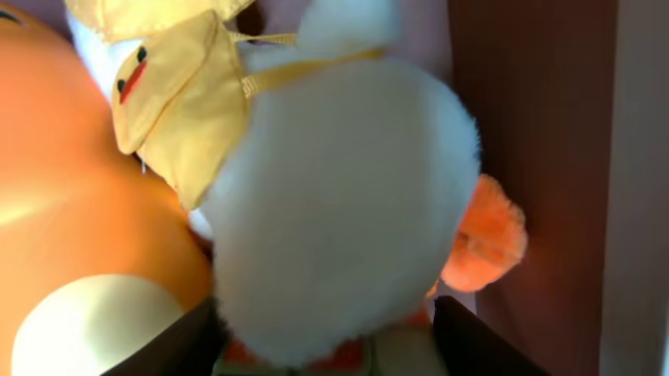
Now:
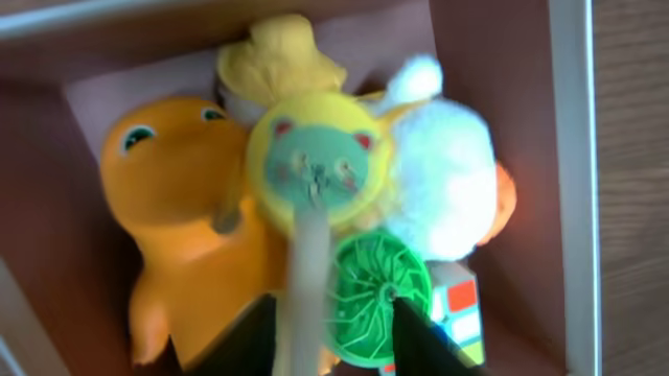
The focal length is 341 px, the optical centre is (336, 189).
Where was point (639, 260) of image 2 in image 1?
out of view
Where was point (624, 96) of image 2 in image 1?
out of view
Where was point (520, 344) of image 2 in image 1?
out of view
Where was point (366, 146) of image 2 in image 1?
moved
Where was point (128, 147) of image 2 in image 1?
out of view
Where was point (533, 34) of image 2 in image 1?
out of view
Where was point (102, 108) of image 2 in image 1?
out of view
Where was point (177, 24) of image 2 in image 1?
out of view
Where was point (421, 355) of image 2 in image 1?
on the gripper
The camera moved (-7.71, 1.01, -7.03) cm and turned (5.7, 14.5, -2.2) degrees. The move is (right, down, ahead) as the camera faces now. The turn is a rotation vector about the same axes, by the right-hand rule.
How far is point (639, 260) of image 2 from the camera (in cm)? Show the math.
Match in image 1: out of view, so can't triangulate
Depth by eye: about 27.1 cm
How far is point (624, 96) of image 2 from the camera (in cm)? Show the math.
Match in image 1: out of view, so can't triangulate
Depth by eye: about 22.9 cm
